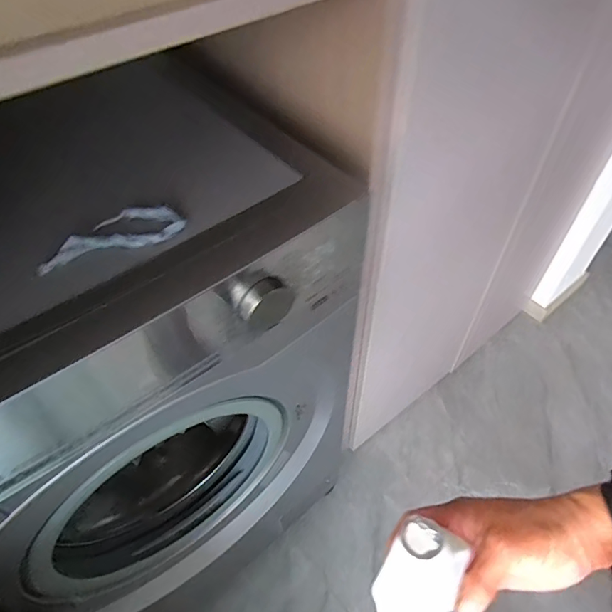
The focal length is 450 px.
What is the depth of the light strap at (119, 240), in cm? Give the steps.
Edges: (38, 265), (185, 225)
Physical size ≈ 13.0 cm
Size in the image = sqrt((185 - 38)^2 + (265 - 225)^2) = 152 px
Distance from the camera = focal length * physical size / size in the image = 450 * 13.0 / 152 = 38.5 cm
